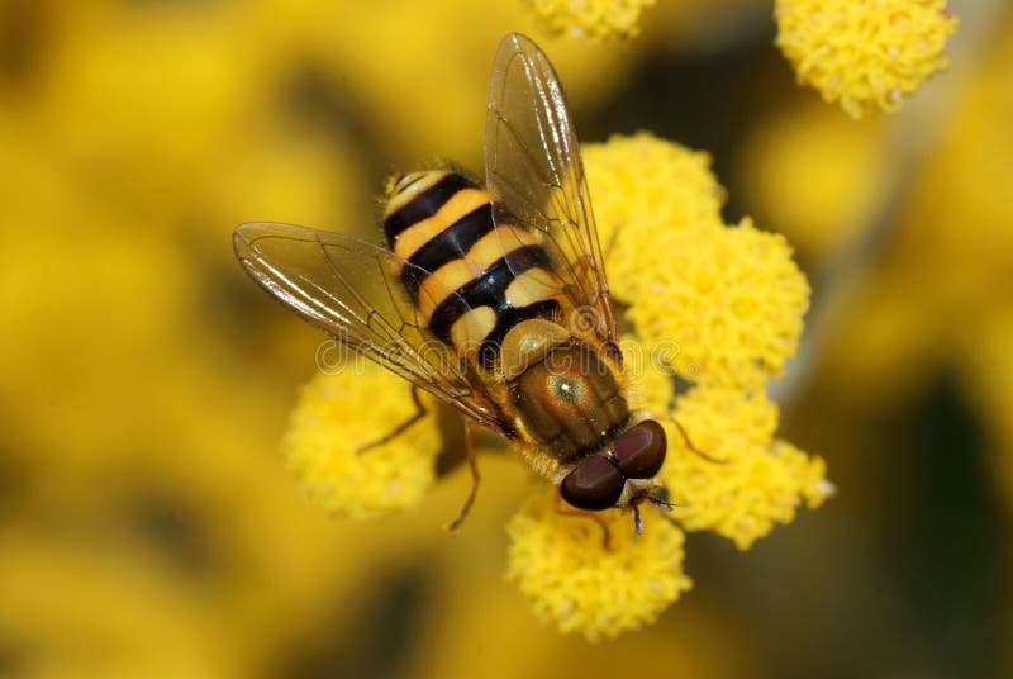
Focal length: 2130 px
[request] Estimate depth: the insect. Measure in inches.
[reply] 2.2
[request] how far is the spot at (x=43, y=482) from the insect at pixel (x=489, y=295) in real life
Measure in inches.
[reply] 0.8
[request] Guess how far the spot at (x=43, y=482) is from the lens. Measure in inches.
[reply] 2.7
